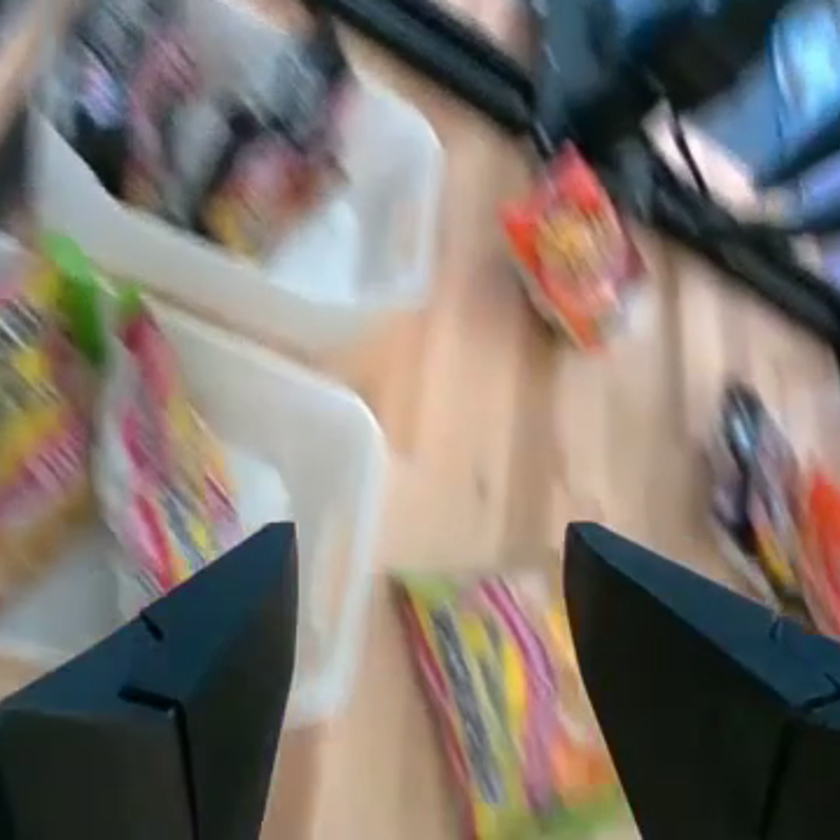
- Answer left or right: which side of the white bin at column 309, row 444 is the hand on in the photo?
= right
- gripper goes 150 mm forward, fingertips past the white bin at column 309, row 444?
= no
